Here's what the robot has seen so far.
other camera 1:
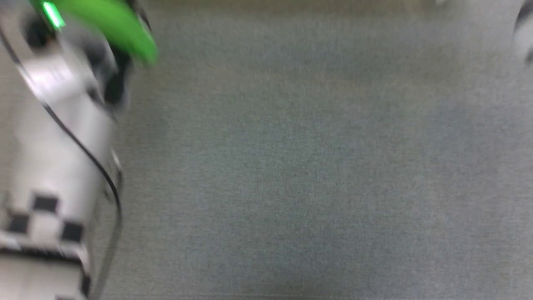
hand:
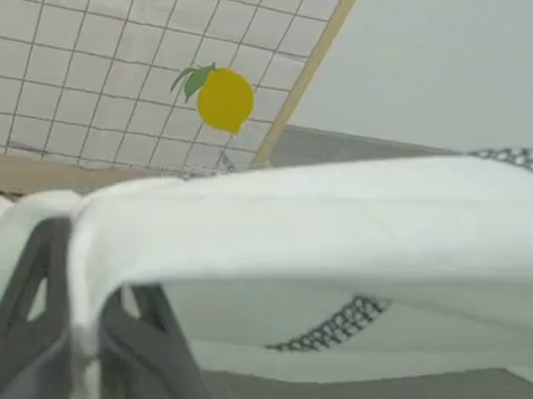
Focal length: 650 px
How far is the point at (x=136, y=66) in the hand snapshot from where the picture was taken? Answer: 30 inches
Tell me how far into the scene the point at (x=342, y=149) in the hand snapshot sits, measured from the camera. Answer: 47 inches
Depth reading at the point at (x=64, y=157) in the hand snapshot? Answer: 32 inches
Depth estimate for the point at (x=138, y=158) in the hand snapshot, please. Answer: 34 inches
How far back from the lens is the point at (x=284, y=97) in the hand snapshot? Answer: 34 inches
